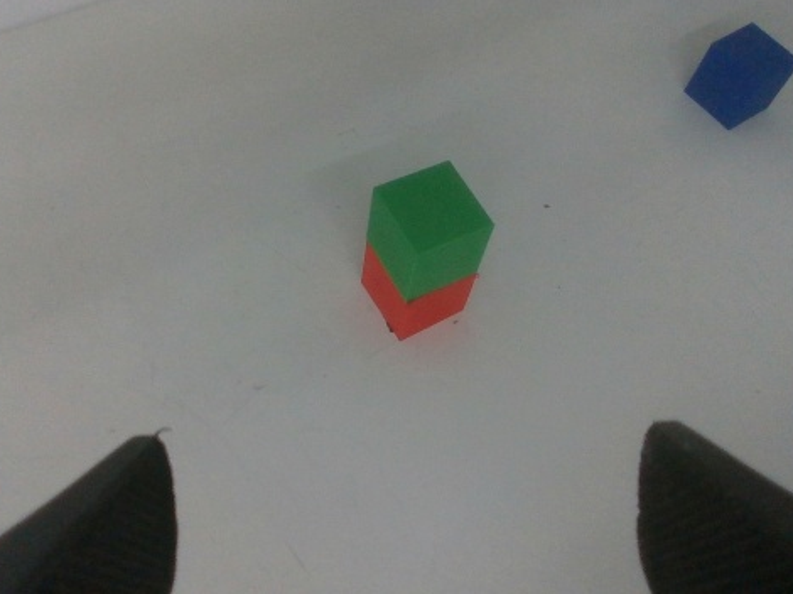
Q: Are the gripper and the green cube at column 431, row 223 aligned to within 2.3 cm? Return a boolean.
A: false
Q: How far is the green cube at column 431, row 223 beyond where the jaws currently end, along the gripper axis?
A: 29.2 cm
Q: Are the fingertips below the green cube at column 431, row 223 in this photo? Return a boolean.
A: true
